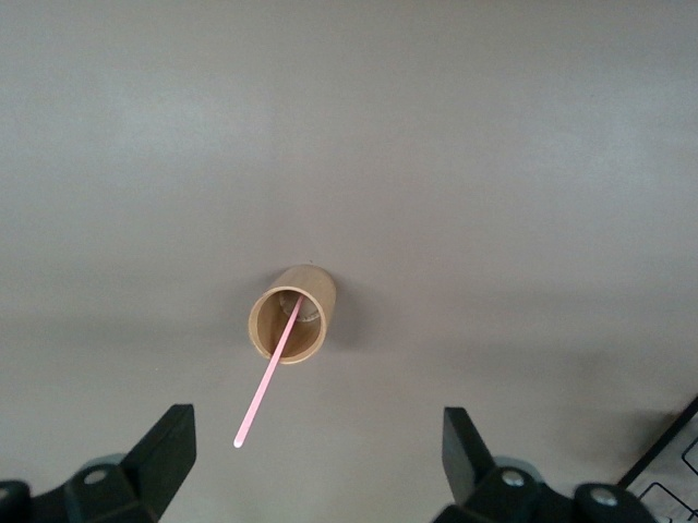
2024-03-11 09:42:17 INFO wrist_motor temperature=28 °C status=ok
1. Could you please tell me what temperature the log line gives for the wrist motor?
The log line gives the wrist motor temperature as 28 °C.
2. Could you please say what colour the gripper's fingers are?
The gripper's fingers are black.
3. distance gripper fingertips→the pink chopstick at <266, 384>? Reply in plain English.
The pink chopstick at <266, 384> sits 24.3cm from the gripper's fingertips.
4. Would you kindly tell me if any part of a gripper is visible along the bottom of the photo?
Yes, it is.
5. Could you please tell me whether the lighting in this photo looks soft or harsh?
The lighting looks soft, with only gentle, blurry shadows.
